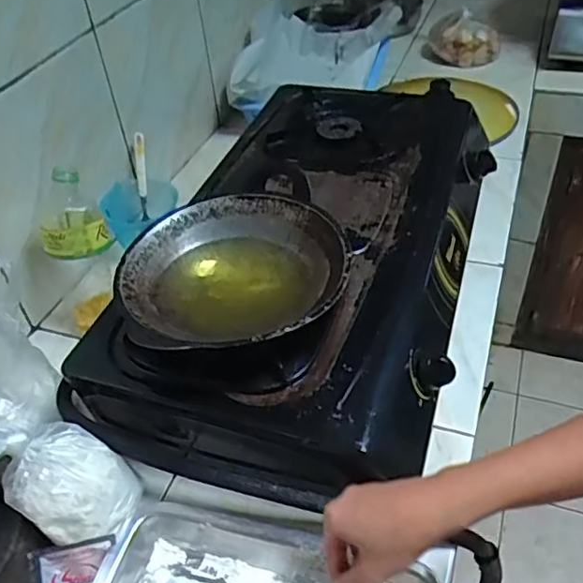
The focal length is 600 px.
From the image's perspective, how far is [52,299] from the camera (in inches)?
32.20

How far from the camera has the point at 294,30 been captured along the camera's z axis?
1.339 meters

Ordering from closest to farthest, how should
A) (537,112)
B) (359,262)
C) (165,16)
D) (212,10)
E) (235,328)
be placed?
1. (235,328)
2. (359,262)
3. (165,16)
4. (212,10)
5. (537,112)

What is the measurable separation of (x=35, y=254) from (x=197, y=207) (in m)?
0.253

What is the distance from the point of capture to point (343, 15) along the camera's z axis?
4.588 feet

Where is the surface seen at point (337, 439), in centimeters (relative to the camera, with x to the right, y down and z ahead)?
(4.2, 13.3, 54.4)

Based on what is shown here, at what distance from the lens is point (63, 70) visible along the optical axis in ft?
2.569

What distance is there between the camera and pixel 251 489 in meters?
0.579

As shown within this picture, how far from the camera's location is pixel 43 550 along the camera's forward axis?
553 mm

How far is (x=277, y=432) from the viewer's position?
552mm

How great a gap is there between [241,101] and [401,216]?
516 millimetres

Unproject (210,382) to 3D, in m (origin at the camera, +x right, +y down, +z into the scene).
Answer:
(-0.079, 0.089, 0.589)

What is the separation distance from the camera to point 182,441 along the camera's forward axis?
0.639m

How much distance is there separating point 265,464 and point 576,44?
1.125m

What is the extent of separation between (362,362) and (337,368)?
2.9cm

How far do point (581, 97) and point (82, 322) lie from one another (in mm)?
1072

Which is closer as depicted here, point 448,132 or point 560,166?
point 448,132

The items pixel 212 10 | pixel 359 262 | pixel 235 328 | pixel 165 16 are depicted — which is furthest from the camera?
pixel 212 10

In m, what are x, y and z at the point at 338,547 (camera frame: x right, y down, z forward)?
(0.035, 0.188, 0.442)

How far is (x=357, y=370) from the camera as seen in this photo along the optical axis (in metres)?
0.603

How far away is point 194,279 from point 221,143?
1.917ft

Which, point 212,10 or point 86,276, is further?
point 212,10
